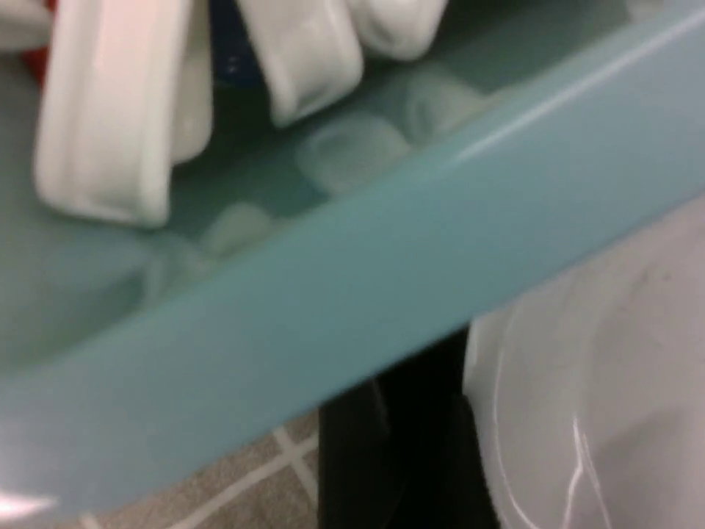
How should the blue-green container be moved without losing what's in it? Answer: Keep it level and move it slowly so the loose items inside don't fall out.
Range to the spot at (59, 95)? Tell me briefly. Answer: Maybe 65mm.
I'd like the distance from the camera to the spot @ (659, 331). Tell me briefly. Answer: It's roughly 131mm from the lens.
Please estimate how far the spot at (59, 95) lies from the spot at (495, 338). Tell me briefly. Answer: 84mm or so.
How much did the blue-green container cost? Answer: The photo can't tell me what the container cost.
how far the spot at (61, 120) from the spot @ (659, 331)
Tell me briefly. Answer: Roughly 114mm in a straight line.
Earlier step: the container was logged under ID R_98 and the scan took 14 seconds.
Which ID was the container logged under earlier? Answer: ID R_98
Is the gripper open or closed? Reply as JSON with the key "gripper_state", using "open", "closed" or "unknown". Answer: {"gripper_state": "unknown"}
